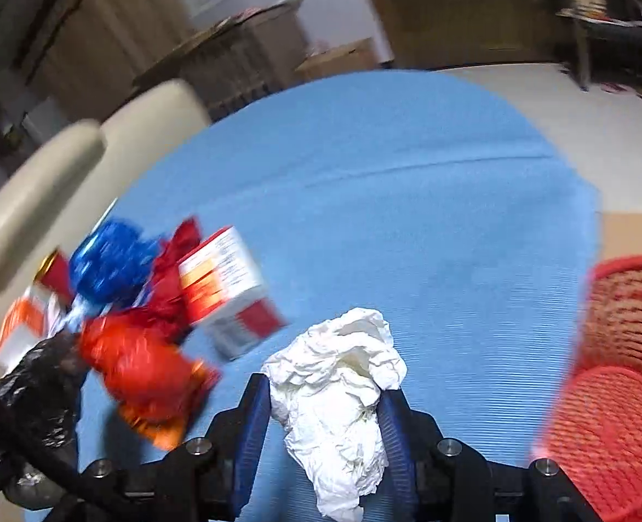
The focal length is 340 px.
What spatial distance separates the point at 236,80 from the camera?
1.962 metres

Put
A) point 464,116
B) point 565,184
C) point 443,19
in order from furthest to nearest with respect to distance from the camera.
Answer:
1. point 443,19
2. point 464,116
3. point 565,184

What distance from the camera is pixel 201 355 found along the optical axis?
0.784ft

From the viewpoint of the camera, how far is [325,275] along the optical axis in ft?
0.795

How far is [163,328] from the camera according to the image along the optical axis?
0.795ft

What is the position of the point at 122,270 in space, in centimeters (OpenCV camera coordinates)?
(-16.7, 0.4, 25.0)

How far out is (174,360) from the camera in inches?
7.60

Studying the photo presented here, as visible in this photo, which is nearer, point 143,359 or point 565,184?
point 143,359

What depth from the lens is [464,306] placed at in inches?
7.06

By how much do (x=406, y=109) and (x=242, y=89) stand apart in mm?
1992

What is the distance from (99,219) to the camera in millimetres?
668

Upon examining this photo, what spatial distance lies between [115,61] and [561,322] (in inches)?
153.62

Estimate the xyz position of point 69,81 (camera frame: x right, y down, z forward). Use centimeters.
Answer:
(-293.7, -222.9, 274.3)

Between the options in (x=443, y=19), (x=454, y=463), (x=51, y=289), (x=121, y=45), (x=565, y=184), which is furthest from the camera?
(x=121, y=45)

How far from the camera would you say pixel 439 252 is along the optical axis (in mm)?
213

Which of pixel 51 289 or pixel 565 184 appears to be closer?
pixel 565 184

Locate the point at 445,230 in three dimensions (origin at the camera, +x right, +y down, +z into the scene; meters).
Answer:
(0.087, -0.022, 0.224)

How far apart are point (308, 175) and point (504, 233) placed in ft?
0.716

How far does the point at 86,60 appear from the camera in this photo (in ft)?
8.262

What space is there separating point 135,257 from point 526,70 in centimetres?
250.1

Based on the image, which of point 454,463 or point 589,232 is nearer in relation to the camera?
point 454,463

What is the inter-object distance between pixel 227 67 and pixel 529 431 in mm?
2334

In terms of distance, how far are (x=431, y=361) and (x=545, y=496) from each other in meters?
0.119
